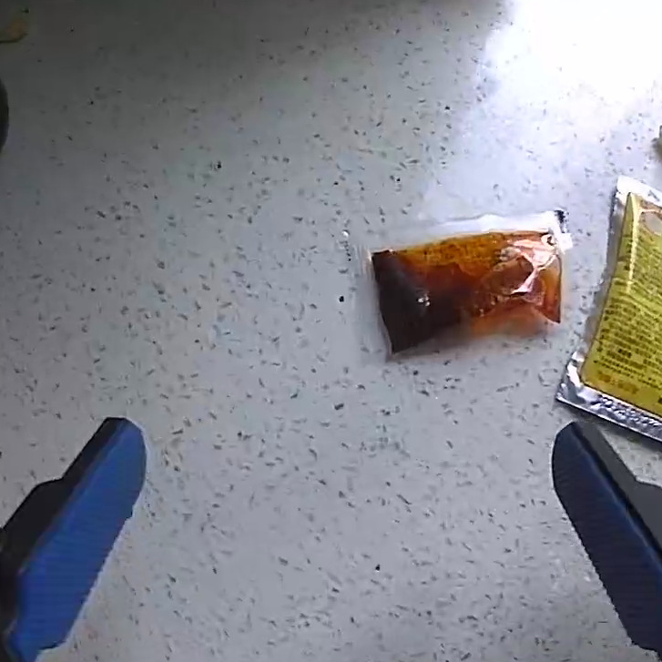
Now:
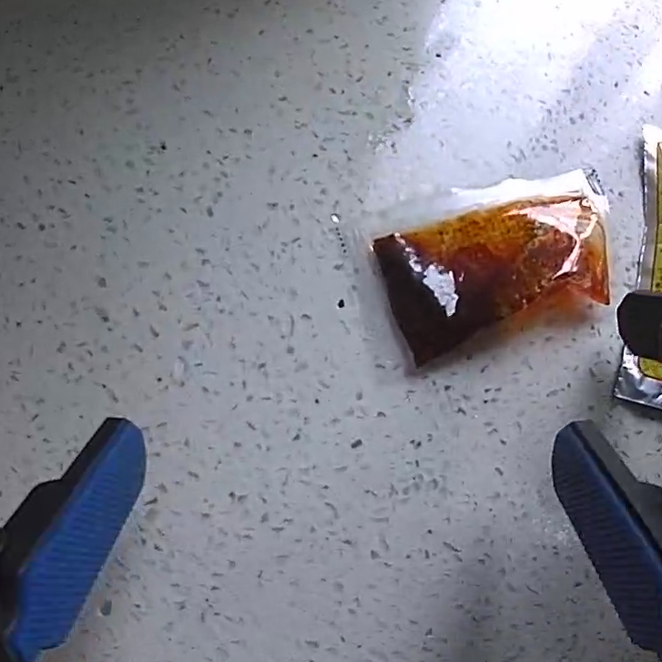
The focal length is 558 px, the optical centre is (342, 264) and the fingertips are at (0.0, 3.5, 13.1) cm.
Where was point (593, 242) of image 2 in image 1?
[549, 271]
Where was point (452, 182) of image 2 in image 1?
[441, 213]
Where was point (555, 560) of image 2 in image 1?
[490, 526]
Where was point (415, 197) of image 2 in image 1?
[410, 222]
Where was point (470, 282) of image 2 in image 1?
[441, 292]
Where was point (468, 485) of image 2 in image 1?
[423, 452]
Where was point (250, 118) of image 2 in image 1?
[289, 149]
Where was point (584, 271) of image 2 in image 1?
[535, 293]
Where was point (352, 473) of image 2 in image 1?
[333, 428]
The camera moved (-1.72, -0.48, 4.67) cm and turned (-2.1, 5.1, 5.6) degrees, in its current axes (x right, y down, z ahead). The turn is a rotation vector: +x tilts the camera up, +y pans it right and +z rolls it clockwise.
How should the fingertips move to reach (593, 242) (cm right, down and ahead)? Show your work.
Match in image 1: (549, 271)
Lens distortion: noticeable, but triangulation still works here
With the camera's turn undone = (549, 271) rotated by (2.1, -5.1, -5.6) degrees = (493, 233)
Disparity in x = 493 - 593 = -100 px
Pixels from centre = 493 - 342 = 151 px
Depth = (focal length · move right - pixels from centre · move ahead) / disparity = (558 · (-1.72) - 151 · 4.67) / (-100) = (-959.76 - 705.17) / (-100) = -1664.93 / (-100) = 16.6 cm
Right of the camera ≈ 8.0 cm
Down from the camera ≈ -0.7 cm
Offset = (right, down, depth) - fingertips = (8.0, -0.7, 16.6) - (0.0, 3.5, 13.1) = (8.0, -4.2, 3.5) cm
Would closing now pinch that exact spot? no
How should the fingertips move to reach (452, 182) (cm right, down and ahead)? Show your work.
Match in image 1: (441, 213)
Lens distortion: small
With the camera's turn undone = (441, 213) rotated by (2.1, -5.1, -5.6) degrees = (384, 186)
Disparity in x = 384 - 452 = -68 px
Pixels from centre = 384 - 342 = 42 px
Depth = (focal length · move right - pixels from centre · move ahead) / disparity = (558 · (-1.72) - 42 · 4.67) / (-68) = (-959.76 - 196.14) / (-68) = -1155.9 / (-68) = 17.0 cm
Right of the camera = (x - centre x) · depth / focal length = (452 - 342) · 17.0 / 558 = 3.4 cm
Down from the camera = (y - centre y) · depth / focal length = (182 - 264) · 17.0 / 558 = -2.5 cm
Offset = (right, down, depth) - fingertips = (3.4, -2.5, 17.0) - (0.0, 3.5, 13.1) = (3.4, -6.0, 3.9) cm
Would closing now pinch that exact spot? no
